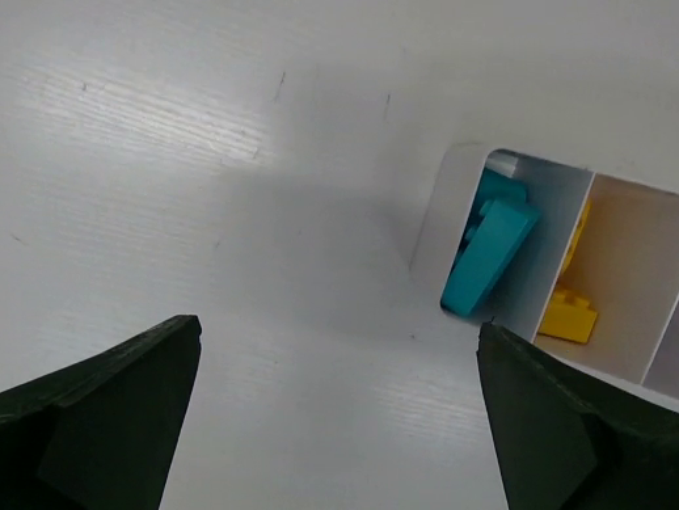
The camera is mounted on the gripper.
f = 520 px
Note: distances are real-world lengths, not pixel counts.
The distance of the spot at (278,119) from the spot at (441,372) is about 20.1 cm.
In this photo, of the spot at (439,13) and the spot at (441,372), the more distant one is the spot at (441,372).
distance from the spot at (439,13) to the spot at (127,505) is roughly 29.8 cm
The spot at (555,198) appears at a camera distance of 26.4 cm.
